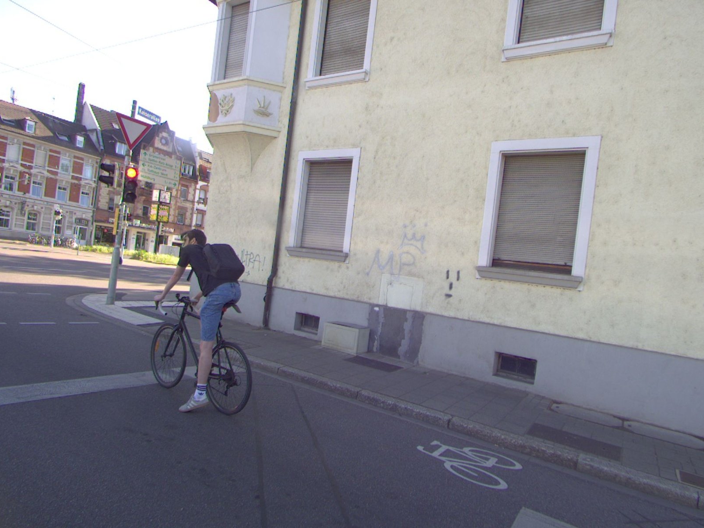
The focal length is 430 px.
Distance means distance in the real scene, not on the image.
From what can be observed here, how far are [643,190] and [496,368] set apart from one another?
10.2 ft

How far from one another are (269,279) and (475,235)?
4.32 metres

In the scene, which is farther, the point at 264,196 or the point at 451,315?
the point at 264,196

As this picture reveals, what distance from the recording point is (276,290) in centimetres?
903

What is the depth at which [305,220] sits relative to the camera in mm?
9034

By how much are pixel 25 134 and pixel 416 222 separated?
5791cm

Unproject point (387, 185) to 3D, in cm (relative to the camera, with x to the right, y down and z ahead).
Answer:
(64, -135, 773)

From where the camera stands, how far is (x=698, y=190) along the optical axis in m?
5.28

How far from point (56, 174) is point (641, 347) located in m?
61.8

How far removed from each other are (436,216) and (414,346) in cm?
212

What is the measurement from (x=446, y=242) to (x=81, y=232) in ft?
197

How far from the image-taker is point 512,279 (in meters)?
6.38

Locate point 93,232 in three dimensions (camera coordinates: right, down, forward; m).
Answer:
(-32.41, -3.80, 56.47)

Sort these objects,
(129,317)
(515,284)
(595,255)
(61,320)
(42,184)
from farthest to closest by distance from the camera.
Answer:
(42,184) → (129,317) → (61,320) → (515,284) → (595,255)

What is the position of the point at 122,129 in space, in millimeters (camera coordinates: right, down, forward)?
(-5227, -2954, 10303)

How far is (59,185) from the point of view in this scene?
53168mm

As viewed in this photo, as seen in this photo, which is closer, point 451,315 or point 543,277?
point 543,277

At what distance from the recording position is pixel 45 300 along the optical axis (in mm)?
10029

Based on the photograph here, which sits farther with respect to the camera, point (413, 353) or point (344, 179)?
point (344, 179)

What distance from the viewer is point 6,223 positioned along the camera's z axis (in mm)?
50045

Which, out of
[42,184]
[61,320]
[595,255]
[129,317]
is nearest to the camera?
[595,255]

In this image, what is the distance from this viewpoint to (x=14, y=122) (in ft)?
165

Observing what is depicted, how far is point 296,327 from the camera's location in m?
8.73
